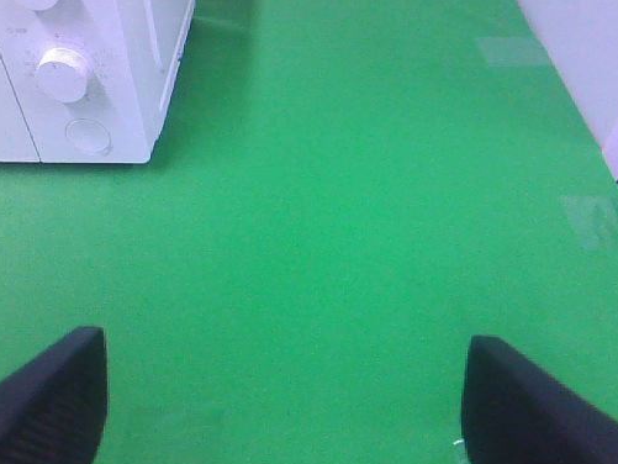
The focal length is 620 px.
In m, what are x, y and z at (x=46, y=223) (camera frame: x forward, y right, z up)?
(0.491, -0.210, 0.006)

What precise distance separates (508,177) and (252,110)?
0.802ft

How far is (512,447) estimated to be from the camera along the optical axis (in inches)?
4.11

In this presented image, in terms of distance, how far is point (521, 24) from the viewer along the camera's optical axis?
2.325 ft

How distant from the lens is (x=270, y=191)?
521 mm

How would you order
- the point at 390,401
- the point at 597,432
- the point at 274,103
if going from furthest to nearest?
the point at 274,103 > the point at 390,401 > the point at 597,432

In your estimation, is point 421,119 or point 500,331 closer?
point 500,331

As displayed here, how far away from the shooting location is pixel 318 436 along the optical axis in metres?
0.383

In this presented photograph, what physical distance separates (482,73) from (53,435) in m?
0.623

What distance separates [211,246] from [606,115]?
1.206 feet

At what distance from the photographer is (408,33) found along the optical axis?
692 millimetres

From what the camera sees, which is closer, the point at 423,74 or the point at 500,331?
the point at 500,331

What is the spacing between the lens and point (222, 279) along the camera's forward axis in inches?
18.05

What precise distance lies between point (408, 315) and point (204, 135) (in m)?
0.258

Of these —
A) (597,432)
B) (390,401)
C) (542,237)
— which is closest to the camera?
(597,432)

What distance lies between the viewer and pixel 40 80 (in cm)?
43.6

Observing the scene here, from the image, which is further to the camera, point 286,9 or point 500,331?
point 286,9

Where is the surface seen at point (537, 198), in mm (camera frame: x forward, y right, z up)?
(524, 191, 29)

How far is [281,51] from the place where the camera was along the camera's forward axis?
0.665m

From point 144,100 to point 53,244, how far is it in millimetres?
134

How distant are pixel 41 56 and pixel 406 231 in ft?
0.997

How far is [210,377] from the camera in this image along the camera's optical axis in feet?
1.333

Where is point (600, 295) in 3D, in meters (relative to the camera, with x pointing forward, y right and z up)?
(0.459, 0.211, -0.046)
